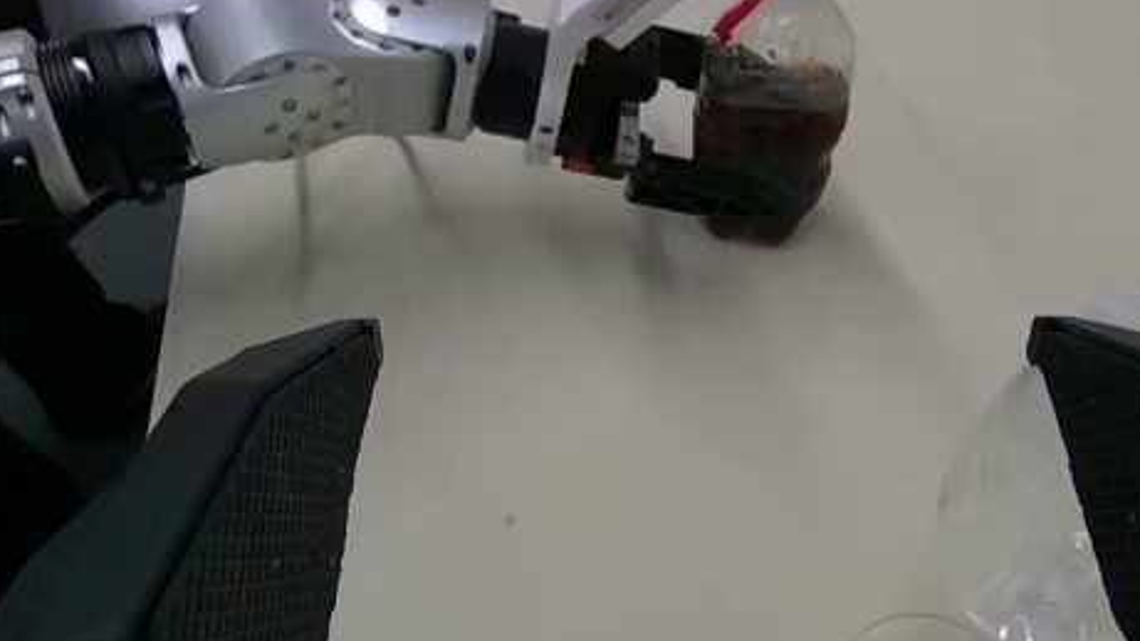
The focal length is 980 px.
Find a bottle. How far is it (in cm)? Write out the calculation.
Position in the image: (782, 50)
Opposite edges: (704, 68), (849, 88)
Size in the image = √((849 − 704)² + (88 − 68)²) = 146 px
True size ≈ 6.2 cm
Distance = focal length × true size / size in the image = 980 × 6.2 / 146 = 41.6 cm
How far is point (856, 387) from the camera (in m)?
0.420
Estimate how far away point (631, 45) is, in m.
0.403
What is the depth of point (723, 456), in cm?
39.0
